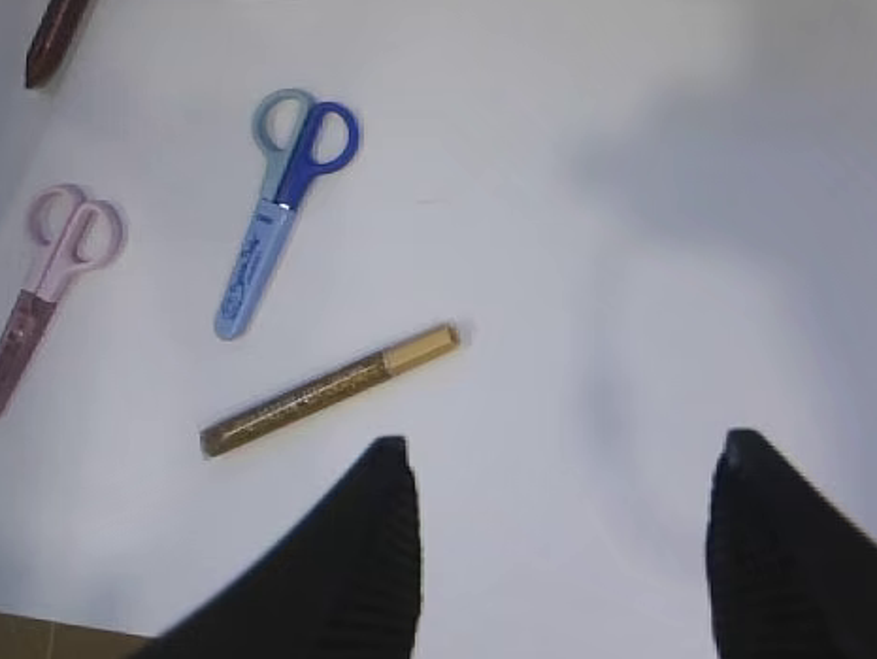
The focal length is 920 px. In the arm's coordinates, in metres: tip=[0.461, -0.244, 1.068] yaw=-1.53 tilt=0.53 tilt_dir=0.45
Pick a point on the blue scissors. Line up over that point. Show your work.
Blue scissors: pixel (293, 167)
Spot straight below the gripper: (694, 358)
Offset right in the image ≈ -0.189 m
Offset up in the image ≈ 0.090 m
Image right, in the arm's axes = (cos(yaw), sin(yaw)) = (cos(-1.53), sin(-1.53)) = (0.041, -0.999)
Image up, in the arm's axes = (-sin(yaw), cos(yaw)) = (0.999, 0.041)
Move = offset right × image right + offset up × image up = -0.189 × (0.041, -0.999) + 0.090 × (0.999, 0.041) = (0.082, 0.193) m
Goal = tip + move = (0.461, -0.244) + (0.082, 0.193) = (0.543, -0.051) m
Distance to move = √(0.082² + 0.193²) = 0.210 m
Lined up to begin with (within 0.02 m)? 0.210 ≥ 0.02, so no
